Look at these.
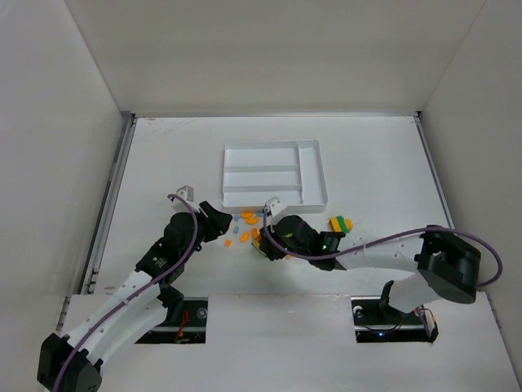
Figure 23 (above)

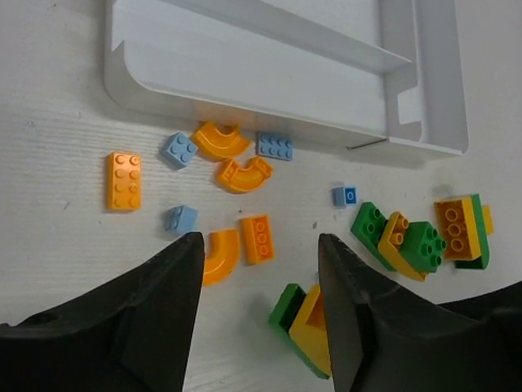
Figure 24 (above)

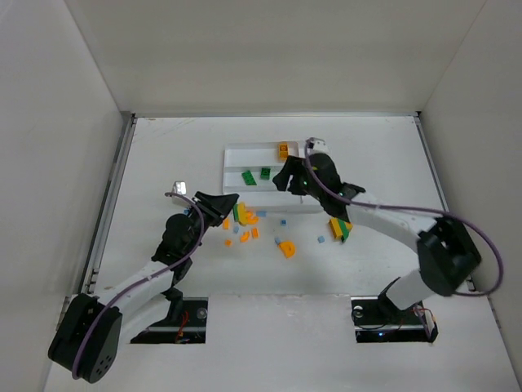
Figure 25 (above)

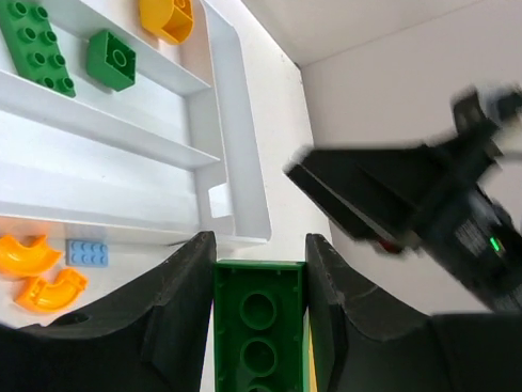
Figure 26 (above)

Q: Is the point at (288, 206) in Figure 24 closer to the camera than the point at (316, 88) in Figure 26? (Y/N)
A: Y
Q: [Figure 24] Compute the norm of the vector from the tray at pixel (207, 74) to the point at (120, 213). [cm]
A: 11.0
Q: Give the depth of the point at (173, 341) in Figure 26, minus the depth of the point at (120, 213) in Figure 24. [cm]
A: -15.2
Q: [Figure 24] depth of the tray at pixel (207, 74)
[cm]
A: 28.2
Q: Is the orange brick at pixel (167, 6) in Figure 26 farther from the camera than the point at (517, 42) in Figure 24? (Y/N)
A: N
